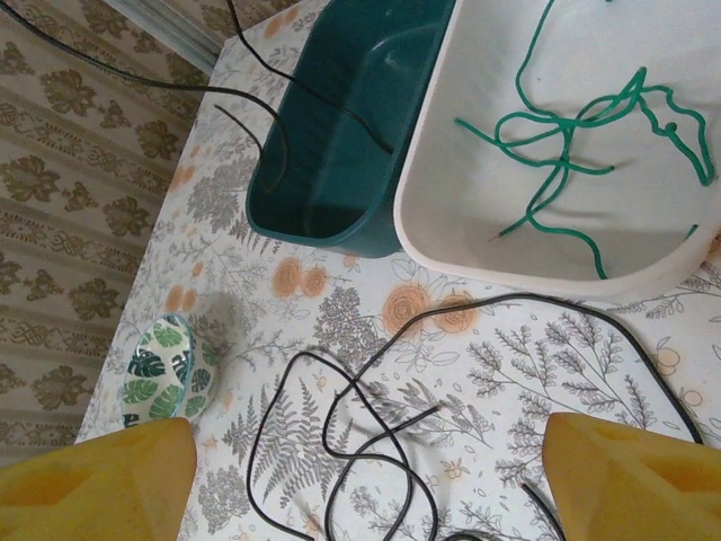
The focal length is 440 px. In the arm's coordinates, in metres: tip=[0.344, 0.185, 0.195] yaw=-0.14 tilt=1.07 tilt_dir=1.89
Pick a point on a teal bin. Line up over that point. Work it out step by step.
Teal bin: pixel (368, 55)
Spot straight below the gripper: (592, 464)
Offset right in the picture ≈ -0.114 m
Offset up in the picture ≈ 0.375 m
Picture right, in the arm's axes = (cos(yaw), sin(yaw)) = (cos(-0.14), sin(-0.14)) = (0.990, -0.140)
Picture up, in the arm's axes = (-sin(yaw), cos(yaw)) = (0.140, 0.990)
Move = offset right × picture right + offset up × picture up = -0.114 × (0.990, -0.140) + 0.375 × (0.140, 0.990) = (-0.060, 0.387) m
Target = tip + move = (0.344, 0.185) + (-0.060, 0.387) = (0.284, 0.572) m
Length of the move = √((-0.060)² + 0.387²) = 0.392 m
Lined up before the move (within 0.02 m)? 0.392 ≥ 0.02, so no
